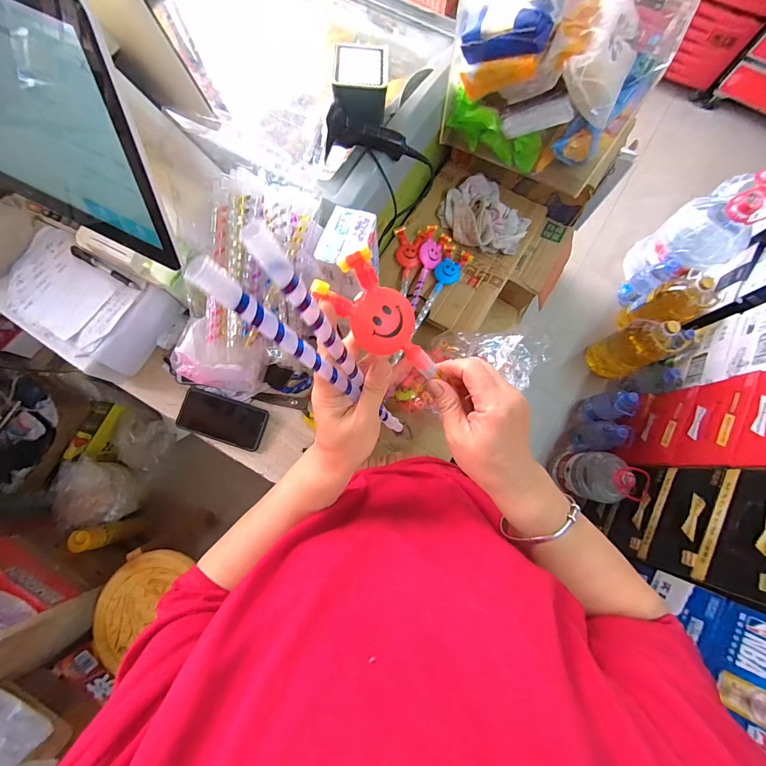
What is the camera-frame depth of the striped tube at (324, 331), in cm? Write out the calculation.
Edges: (248, 224), (392, 430)
True size parallel to the image plane: about 20.7 cm
Size in the image = sqrt((392 - 248)^2 + (430 - 224)^2) = 251 px
Focal length: about 350 px
Distance from the camera = focal length * true size / size in the image = 350 * 20.7 / 251 = 28.9 cm
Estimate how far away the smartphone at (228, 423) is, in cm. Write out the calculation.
Edges: (181, 404), (264, 432)
True size parallel to the image plane: about 15.1 cm
Size in the image = sqrt((264 - 181)^2 + (432 - 404)^2) = 88 px
Distance from the camera = focal length * true size / size in the image = 350 * 15.1 / 88 = 60.1 cm
